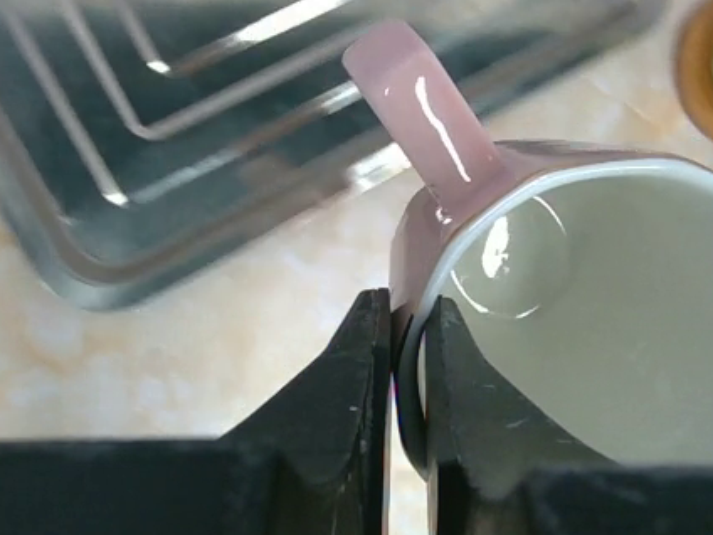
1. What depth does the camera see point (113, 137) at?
I'd estimate 32.9 cm.
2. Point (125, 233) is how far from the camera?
33.2 cm.
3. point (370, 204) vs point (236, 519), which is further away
point (370, 204)
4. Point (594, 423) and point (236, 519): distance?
It comes to 15.0 cm.
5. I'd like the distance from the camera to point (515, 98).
It's roughly 36.4 cm from the lens.
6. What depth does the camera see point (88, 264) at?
Approximately 32.9 cm.
